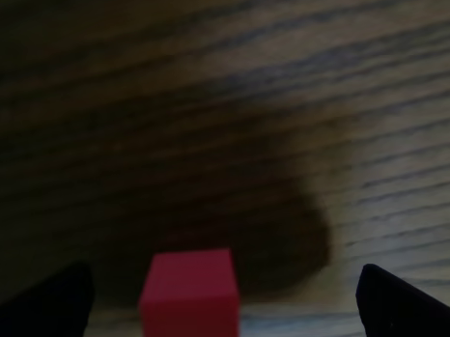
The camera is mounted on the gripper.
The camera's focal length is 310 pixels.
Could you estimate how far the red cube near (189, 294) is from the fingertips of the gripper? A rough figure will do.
About 2 cm.

